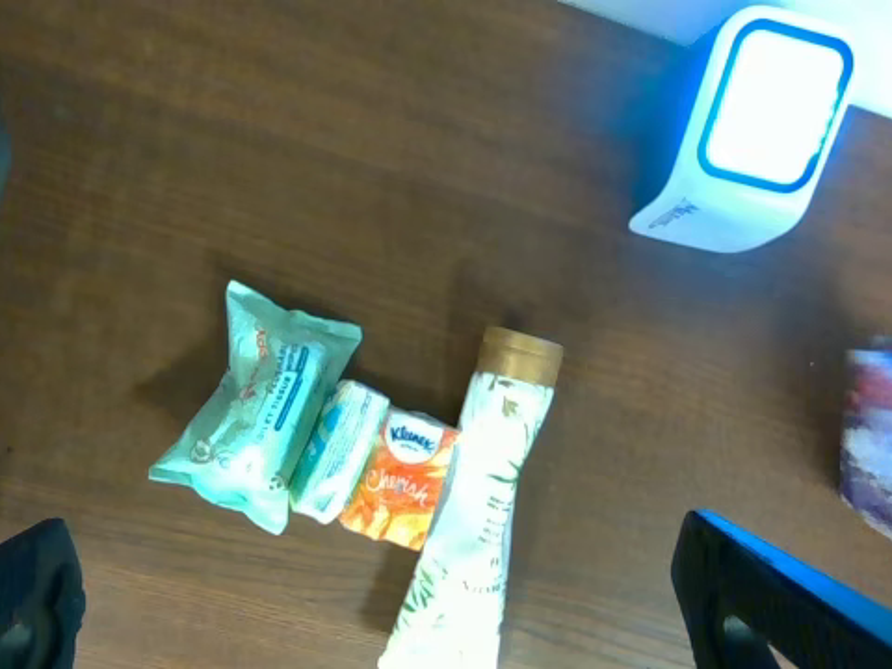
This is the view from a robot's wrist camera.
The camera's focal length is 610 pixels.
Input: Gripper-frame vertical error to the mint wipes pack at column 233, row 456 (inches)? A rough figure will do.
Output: Down by 5in
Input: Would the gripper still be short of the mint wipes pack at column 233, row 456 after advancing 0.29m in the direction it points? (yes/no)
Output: No
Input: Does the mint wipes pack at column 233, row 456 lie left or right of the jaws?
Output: Left
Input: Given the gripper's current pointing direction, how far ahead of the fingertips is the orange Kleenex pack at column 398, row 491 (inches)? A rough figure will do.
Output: 8in
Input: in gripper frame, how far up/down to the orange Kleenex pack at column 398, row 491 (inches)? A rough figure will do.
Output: Down by 6in
